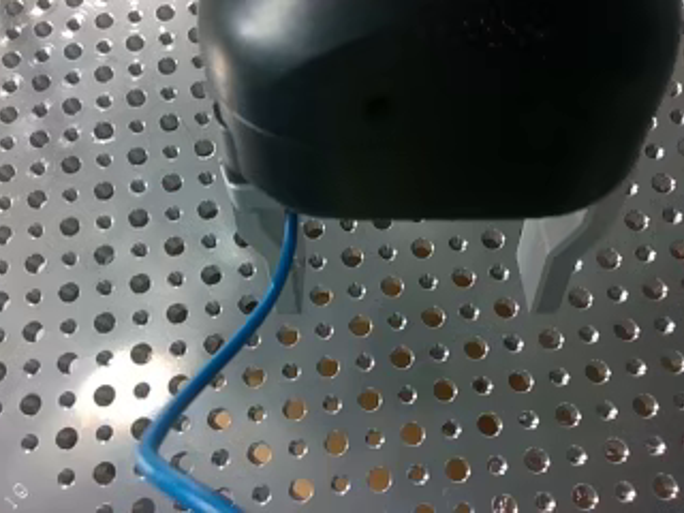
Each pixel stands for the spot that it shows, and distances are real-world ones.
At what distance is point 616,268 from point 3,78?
0.898 feet

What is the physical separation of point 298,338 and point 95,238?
9.4 cm

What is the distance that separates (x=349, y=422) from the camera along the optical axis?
236mm

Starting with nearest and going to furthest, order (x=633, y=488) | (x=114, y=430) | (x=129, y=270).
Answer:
(x=633, y=488) < (x=114, y=430) < (x=129, y=270)

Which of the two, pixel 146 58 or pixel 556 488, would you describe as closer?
pixel 556 488

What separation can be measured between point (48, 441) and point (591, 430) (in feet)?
0.65

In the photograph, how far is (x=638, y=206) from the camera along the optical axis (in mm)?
253

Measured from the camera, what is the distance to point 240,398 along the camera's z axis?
24.1cm

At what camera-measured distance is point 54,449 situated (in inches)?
9.48

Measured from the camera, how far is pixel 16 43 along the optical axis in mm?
303

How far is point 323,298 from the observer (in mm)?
258

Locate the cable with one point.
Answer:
(225,358)

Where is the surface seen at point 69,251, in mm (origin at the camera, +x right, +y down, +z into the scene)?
(-110, -2, 267)

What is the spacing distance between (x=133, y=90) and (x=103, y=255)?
0.07 m

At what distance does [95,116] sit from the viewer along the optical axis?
287 millimetres

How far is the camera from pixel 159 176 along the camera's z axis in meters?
0.28

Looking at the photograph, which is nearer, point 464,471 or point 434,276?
point 464,471

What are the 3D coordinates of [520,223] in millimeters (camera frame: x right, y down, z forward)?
(70, -13, 254)
